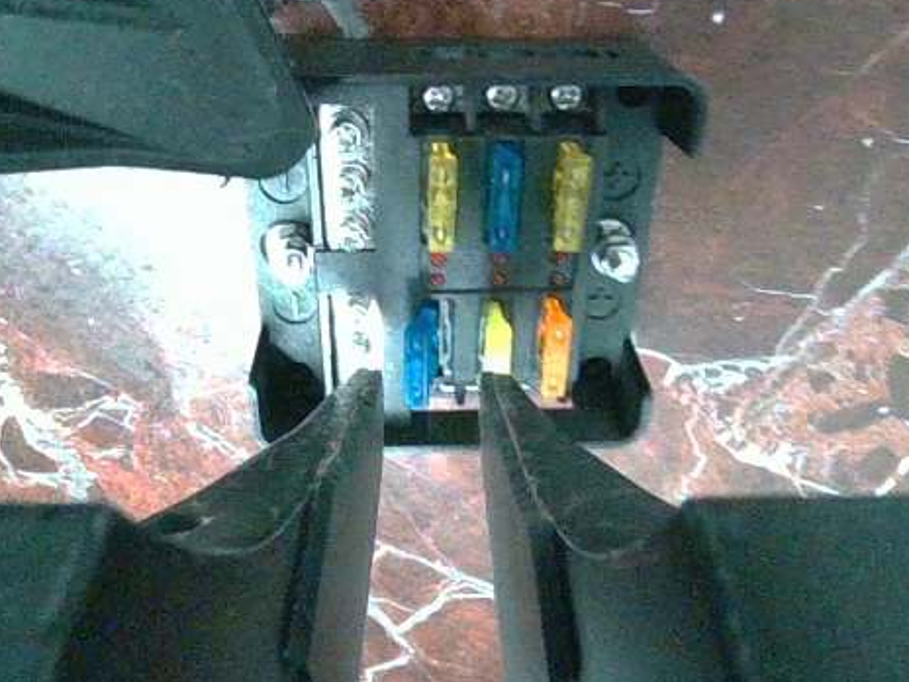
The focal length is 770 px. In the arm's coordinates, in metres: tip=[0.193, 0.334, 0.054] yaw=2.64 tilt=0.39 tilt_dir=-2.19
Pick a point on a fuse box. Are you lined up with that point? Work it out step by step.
Fuse box: at (455, 236)
Spot straight below the gripper: (406, 346)
Offset right in the picture ≈ 0.010 m
Offset up in the picture ≈ 0.024 m
Picture right, in the arm's axes = (cos(yaw), sin(yaw)) = (cos(2.64), sin(2.64)) = (-0.877, 0.481)
Picture up, in the arm's axes = (-sin(yaw), cos(yaw)) = (-0.481, -0.877)
Move = offset right · picture right + offset up · picture up = 0.010 · (-0.877, 0.481) + 0.024 · (-0.481, -0.877) = (-0.020, -0.016) m
New position = tip + move = (0.193, 0.334) + (-0.020, -0.016) = (0.173, 0.318) m
Distance to move = √((-0.020)² + (-0.016)²) = 0.026 m
Lined up (within 0.02 m)? 0.026 ≥ 0.02, so no
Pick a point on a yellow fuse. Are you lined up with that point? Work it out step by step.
Yellow fuse: at (573, 177)
Spot straight below the gripper: (406, 346)
Offset right in the picture ≈ 0.031 m
Offset up in the picture ≈ 0.037 m
Picture right, in the arm's axes = (cos(yaw), sin(yaw)) = (cos(2.64), sin(2.64)) = (-0.877, 0.481)
Picture up, in the arm's axes = (-sin(yaw), cos(yaw)) = (-0.481, -0.877)
Move = offset right · picture right + offset up · picture up = 0.031 · (-0.877, 0.481) + 0.037 · (-0.481, -0.877) = (-0.045, -0.018) m
New position = tip + move = (0.193, 0.334) + (-0.045, -0.018) = (0.148, 0.316) m
Distance to move = √((-0.045)² + (-0.018)²) = 0.048 m
Lined up (within 0.02 m)? 0.048 ≥ 0.02, so no
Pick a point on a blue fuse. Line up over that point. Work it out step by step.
Blue fuse: at (506, 157)
Spot straight below the gripper: (406, 346)
Offset right in the picture ≈ 0.019 m
Offset up in the picture ≈ 0.041 m
Picture right, in the arm's axes = (cos(yaw), sin(yaw)) = (cos(2.64), sin(2.64)) = (-0.877, 0.481)
Picture up, in the arm's axes = (-sin(yaw), cos(yaw)) = (-0.481, -0.877)
Move = offset right · picture right + offset up · picture up = 0.019 · (-0.877, 0.481) + 0.041 · (-0.481, -0.877) = (-0.036, -0.027) m
New position = tip + move = (0.193, 0.334) + (-0.036, -0.027) = (0.157, 0.307) m
Distance to move = √((-0.036)² + (-0.027)²) = 0.045 m
Lined up already (within 0.02 m)? 0.045 ≥ 0.02, so no
